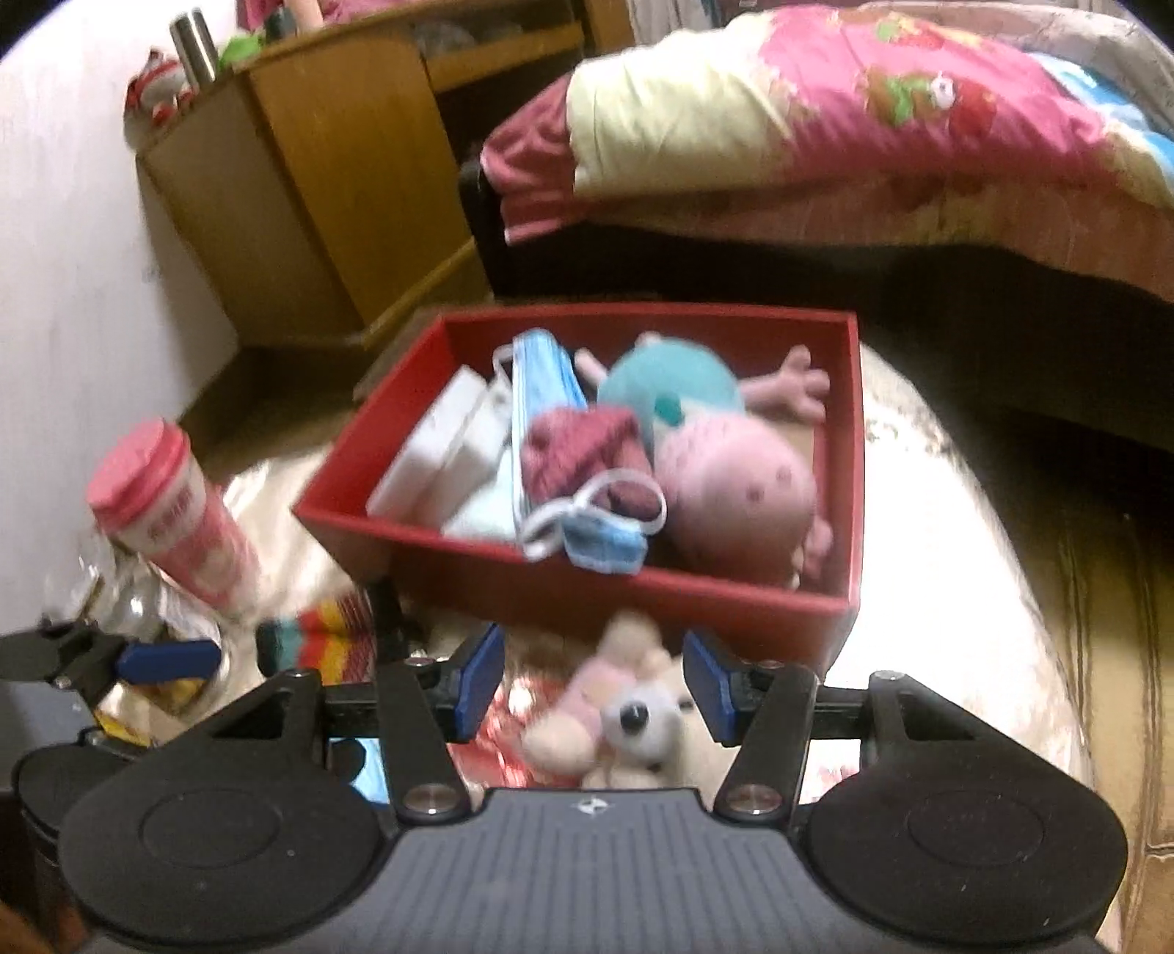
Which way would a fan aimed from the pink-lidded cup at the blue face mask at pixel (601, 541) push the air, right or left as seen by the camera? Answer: Right
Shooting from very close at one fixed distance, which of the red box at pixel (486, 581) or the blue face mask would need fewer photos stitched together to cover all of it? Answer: The blue face mask
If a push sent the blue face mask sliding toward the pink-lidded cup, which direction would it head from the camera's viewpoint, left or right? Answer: Left
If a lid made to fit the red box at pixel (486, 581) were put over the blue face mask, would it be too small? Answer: No
